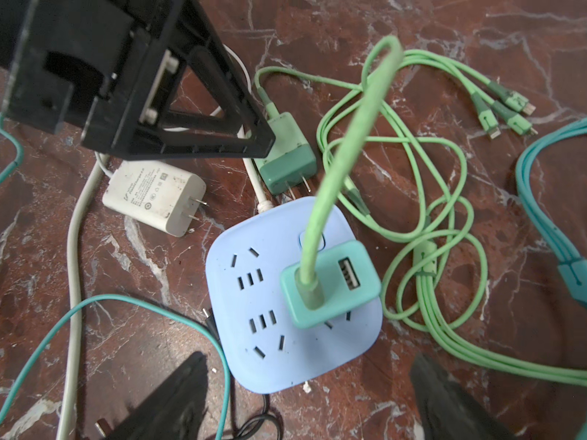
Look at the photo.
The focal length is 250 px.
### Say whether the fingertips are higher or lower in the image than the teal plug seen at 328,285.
The fingertips are lower in the image.

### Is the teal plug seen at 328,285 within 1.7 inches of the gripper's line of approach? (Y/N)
Y

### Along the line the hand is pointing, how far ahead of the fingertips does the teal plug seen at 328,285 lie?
For the fingertips to be even with the teal plug seen at 328,285, the arm must advance 0.8 inches.

